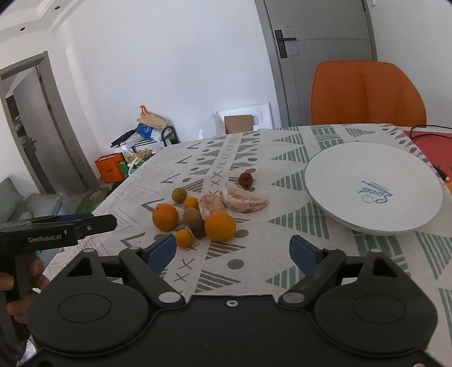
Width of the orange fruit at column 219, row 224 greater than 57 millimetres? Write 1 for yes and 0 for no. 0
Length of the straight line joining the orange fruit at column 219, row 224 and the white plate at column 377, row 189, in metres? 0.23 metres
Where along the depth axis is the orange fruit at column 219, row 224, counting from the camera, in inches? 10 inches
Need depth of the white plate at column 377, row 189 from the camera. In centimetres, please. 25 centimetres
